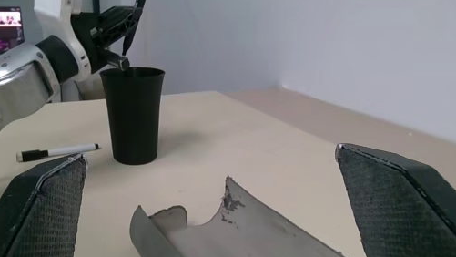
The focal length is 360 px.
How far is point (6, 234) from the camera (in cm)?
6.0
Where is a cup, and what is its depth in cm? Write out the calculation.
Position in the image: (134, 114)
Edges: (108, 115), (158, 115)
Span in the image = 158 - 108 = 50 px
True span ≈ 6.4 cm
Depth = focal length · true span / span in the image = 360 · 6.4 / 50 = 46.1 cm
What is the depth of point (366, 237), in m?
0.085
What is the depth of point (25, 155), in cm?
47.5
